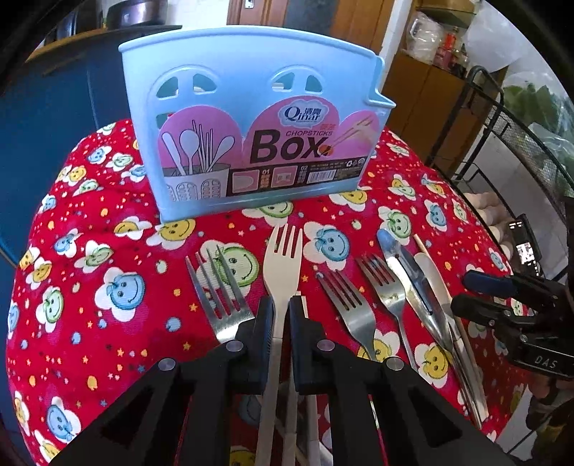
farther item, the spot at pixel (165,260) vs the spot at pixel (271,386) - The spot at pixel (165,260)
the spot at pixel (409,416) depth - 4.1 centimeters
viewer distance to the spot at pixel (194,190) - 13.8 centimeters
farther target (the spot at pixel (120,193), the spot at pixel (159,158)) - The spot at pixel (120,193)
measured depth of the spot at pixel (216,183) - 13.9 centimeters
